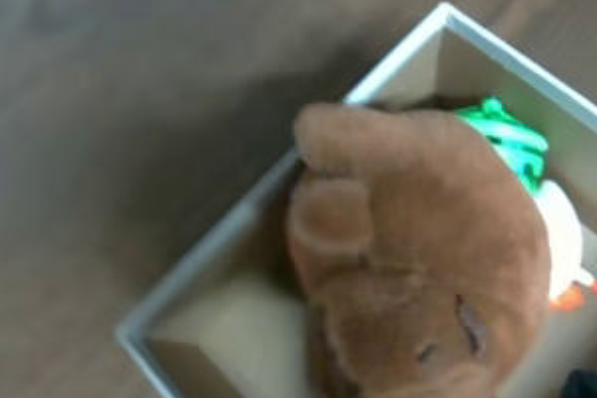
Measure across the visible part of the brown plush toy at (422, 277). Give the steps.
Physical span ~ 7.9 cm
Opposite edges: (297, 268), (548, 286)
Span in the image = sqrt((548 - 297)**2 + (286 - 268)**2) = 252 px
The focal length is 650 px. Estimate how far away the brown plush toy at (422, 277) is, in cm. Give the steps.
Distance = focal length * physical span / span in the image = 650 * 7.9 / 252 = 20.4 cm
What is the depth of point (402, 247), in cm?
20.2
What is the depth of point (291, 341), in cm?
33.2
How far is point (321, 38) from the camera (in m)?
0.38
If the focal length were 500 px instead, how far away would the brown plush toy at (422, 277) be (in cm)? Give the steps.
Distance = focal length * physical span / span in the image = 500 * 7.9 / 252 = 15.7 cm
